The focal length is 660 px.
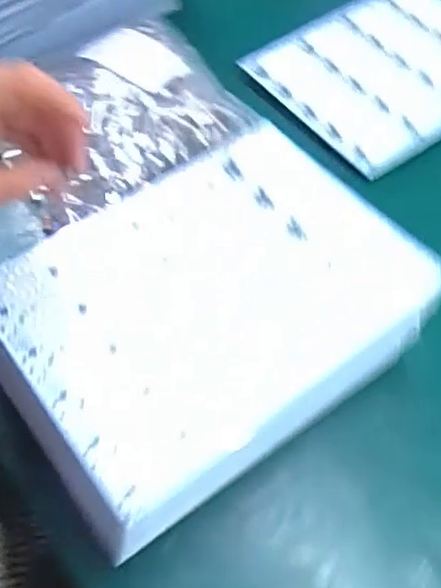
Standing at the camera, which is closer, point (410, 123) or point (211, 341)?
point (211, 341)

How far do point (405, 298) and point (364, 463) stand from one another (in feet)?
0.375

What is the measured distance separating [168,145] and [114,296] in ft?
0.626

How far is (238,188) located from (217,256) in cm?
5.5

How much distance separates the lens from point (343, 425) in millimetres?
441

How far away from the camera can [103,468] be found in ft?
1.081

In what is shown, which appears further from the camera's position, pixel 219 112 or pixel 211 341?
pixel 219 112

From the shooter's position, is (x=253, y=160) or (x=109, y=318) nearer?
(x=109, y=318)

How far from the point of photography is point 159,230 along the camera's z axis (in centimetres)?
41.3

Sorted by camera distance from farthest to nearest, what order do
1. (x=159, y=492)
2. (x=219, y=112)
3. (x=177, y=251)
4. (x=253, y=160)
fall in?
(x=219, y=112) > (x=253, y=160) > (x=177, y=251) > (x=159, y=492)

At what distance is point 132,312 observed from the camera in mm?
381

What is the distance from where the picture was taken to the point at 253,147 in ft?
1.481

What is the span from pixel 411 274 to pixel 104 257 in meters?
0.184

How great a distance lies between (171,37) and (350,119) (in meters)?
0.182

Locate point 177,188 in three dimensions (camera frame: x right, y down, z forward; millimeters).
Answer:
(-28, -69, 429)

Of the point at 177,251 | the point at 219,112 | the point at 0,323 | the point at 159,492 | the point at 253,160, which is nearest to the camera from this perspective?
the point at 159,492

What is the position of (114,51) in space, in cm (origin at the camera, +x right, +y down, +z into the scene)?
(-9.2, -21.0, 56.4)

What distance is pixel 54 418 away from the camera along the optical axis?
1.127 ft

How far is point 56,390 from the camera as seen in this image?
349 mm

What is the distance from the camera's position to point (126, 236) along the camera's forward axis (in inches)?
16.16

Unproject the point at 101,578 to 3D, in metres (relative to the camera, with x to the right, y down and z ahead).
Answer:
(-0.071, 0.168, 0.387)

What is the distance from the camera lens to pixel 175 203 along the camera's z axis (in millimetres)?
421

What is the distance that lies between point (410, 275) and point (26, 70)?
24.4 cm
